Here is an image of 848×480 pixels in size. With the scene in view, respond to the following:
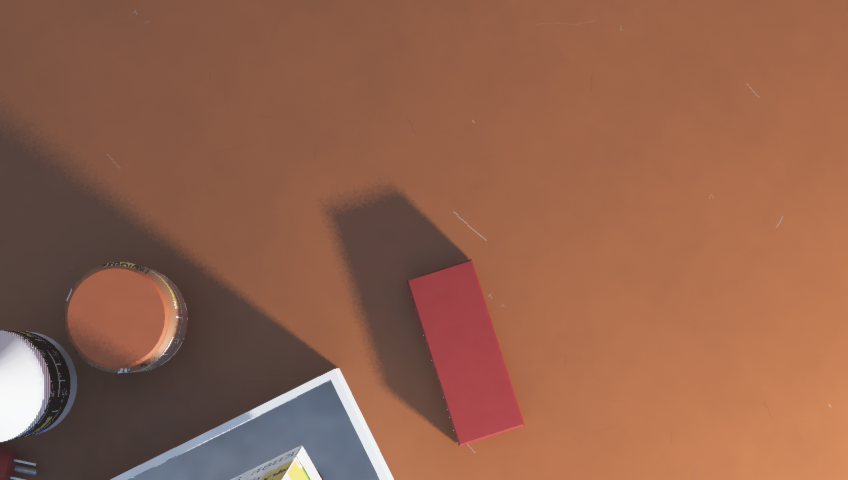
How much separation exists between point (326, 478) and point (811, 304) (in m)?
0.376

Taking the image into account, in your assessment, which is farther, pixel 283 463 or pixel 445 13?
pixel 445 13

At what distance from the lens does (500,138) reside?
2094mm

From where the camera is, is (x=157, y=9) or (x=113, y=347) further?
(x=157, y=9)

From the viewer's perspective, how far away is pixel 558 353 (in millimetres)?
2088

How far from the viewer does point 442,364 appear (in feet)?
6.747

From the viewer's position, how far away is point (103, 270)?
6.410ft

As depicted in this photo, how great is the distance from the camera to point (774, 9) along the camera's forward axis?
6.885ft

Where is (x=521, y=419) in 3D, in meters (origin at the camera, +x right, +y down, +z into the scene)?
(0.070, 0.129, 2.056)

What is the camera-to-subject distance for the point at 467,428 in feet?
6.741

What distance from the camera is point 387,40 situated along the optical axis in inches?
82.57

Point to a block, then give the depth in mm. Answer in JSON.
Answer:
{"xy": [465, 352], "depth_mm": 2057}

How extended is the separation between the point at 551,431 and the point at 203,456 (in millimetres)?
254

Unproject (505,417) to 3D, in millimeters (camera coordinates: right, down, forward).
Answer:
(59, 127, 2055)

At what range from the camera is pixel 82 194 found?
2.092 metres

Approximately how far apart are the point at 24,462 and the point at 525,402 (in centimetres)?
36.5

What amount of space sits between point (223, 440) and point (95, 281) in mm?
191
